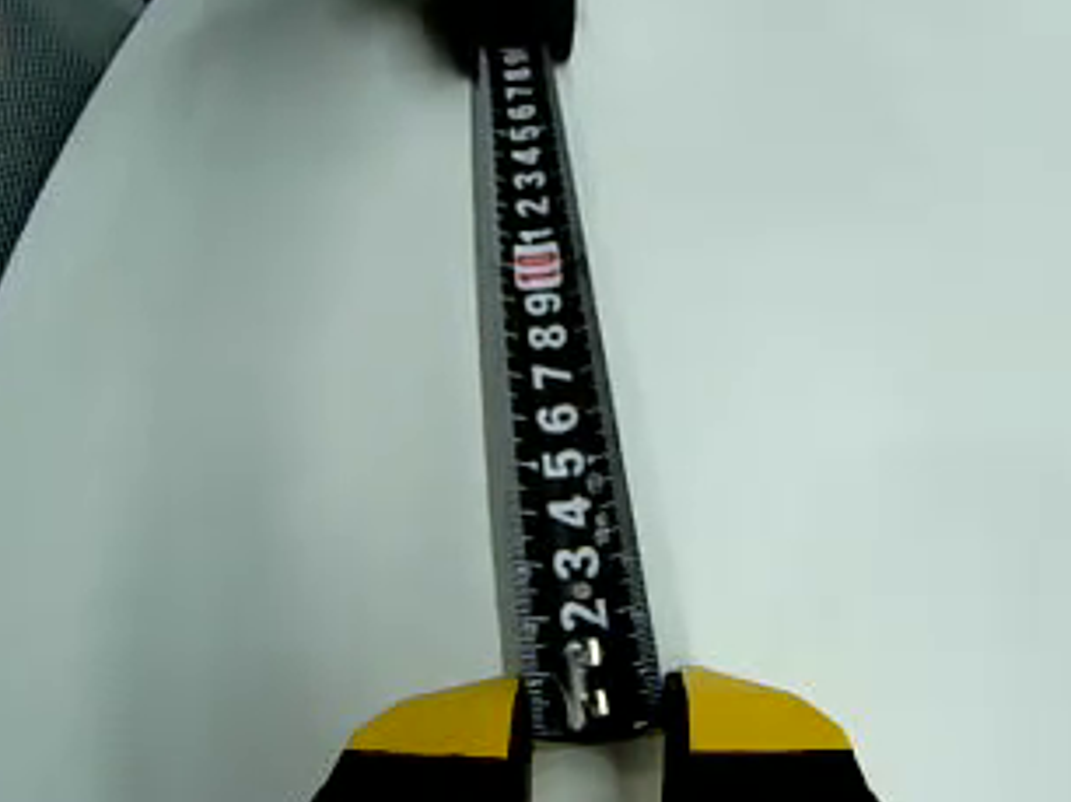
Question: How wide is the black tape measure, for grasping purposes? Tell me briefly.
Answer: 2.4 cm or so.

